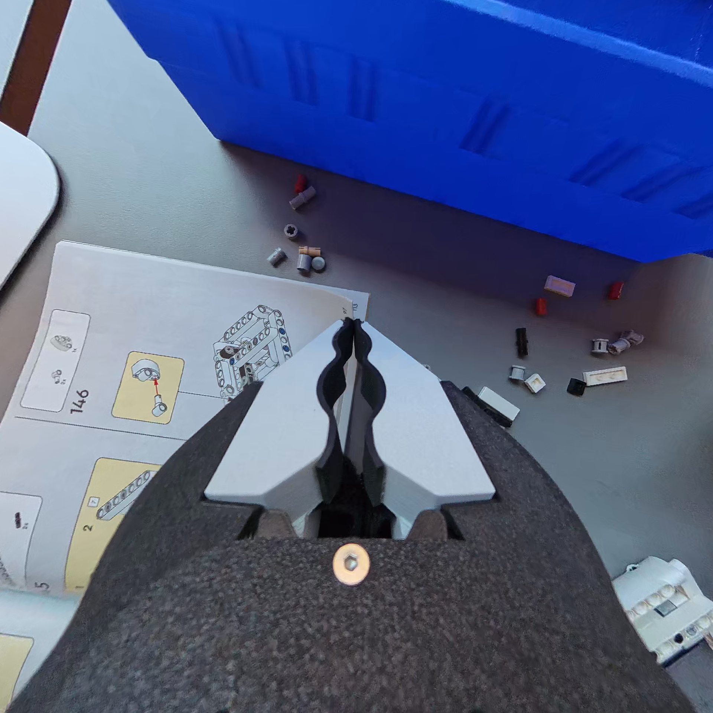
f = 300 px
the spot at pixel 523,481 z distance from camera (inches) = 2.7
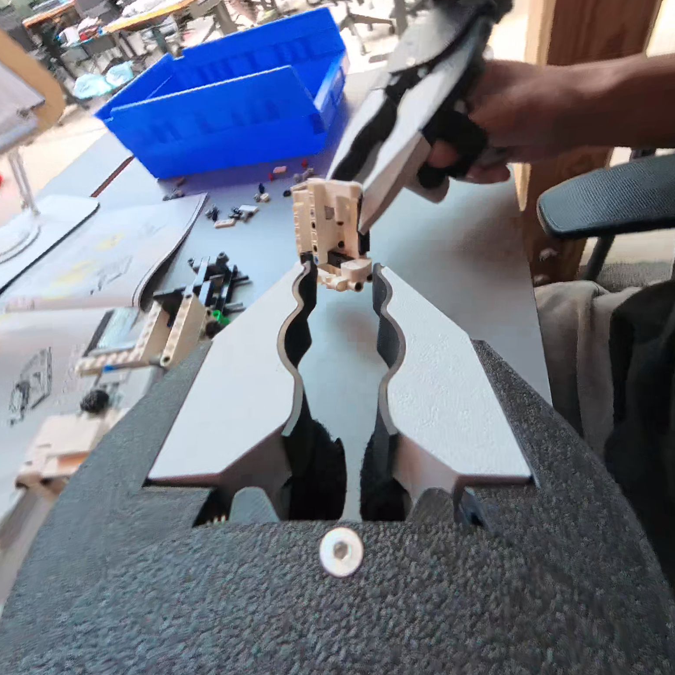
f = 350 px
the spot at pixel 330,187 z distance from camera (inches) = 8.1
